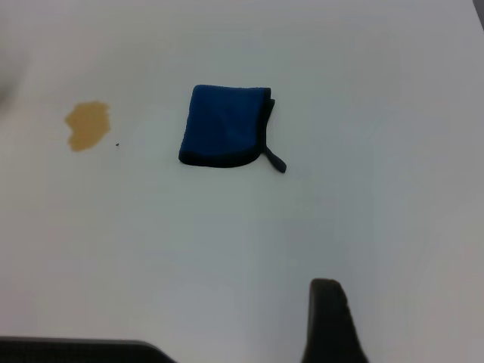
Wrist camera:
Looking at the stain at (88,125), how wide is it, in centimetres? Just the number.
5.1
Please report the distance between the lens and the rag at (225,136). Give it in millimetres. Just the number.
579
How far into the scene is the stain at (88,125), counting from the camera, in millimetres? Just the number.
608
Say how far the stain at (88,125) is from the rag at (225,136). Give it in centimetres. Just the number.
18.5
